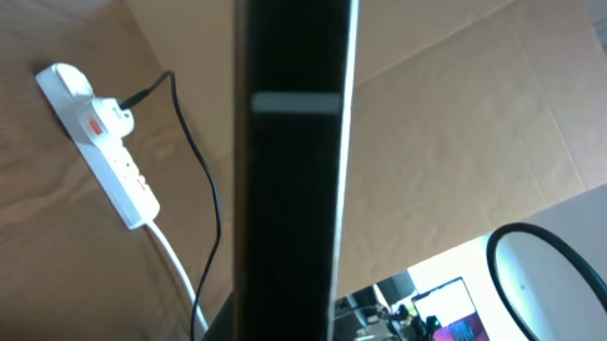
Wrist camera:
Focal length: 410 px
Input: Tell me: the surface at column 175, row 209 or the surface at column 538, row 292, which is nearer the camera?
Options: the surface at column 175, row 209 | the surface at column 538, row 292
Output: the surface at column 175, row 209
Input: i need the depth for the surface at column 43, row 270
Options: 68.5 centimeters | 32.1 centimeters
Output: 32.1 centimeters
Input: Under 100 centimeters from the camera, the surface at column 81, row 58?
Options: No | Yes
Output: Yes
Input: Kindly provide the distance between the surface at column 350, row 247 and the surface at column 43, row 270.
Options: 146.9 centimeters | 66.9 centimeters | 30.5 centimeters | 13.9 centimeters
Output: 66.9 centimeters
